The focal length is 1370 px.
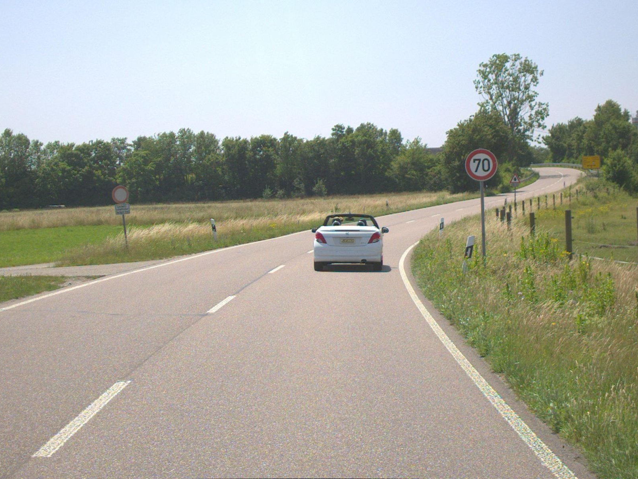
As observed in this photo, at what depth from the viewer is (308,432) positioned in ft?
31.5

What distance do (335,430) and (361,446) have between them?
2.37ft

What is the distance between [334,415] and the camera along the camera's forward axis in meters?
10.4

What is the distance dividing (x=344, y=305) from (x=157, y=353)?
7542 millimetres

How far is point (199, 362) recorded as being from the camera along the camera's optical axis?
1397cm

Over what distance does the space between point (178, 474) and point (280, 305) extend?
1408cm

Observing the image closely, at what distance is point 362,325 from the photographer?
18324 mm

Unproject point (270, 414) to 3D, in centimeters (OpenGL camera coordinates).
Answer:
(-37, -133, -1047)

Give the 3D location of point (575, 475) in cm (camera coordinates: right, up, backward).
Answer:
(153, -140, -818)

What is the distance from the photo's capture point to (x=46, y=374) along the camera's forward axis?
13.0 metres

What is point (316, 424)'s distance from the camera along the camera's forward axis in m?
10.0

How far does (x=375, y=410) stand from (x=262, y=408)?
916 mm

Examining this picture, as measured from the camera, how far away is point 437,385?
12.3m

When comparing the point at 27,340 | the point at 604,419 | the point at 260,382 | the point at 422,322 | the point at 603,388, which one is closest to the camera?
the point at 604,419

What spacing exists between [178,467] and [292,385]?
3.91 metres

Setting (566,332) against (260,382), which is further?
(566,332)

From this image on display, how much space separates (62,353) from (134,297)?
878cm

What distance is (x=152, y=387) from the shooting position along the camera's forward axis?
12054 mm

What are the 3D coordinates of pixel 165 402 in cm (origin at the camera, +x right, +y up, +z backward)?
(-125, -131, -1109)

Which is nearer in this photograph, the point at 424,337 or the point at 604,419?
the point at 604,419

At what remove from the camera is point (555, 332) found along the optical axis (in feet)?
46.6

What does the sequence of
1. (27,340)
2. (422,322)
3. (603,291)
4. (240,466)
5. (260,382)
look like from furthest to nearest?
(422,322) > (603,291) > (27,340) > (260,382) > (240,466)

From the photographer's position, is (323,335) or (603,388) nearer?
(603,388)
